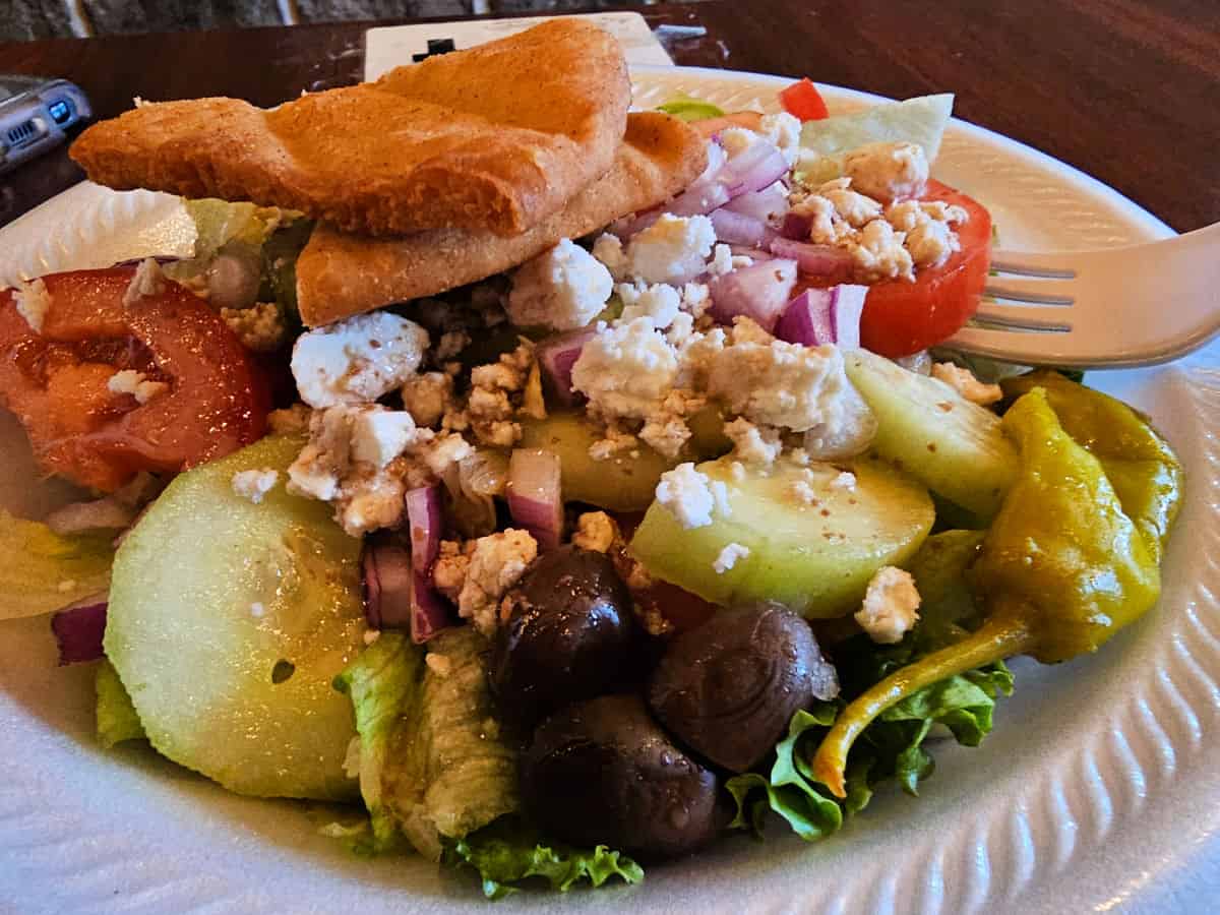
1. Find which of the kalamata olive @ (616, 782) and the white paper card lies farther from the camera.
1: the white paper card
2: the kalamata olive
1
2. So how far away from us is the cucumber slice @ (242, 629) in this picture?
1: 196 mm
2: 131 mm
1
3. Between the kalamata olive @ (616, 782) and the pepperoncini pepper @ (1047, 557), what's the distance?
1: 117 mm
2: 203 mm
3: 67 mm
3
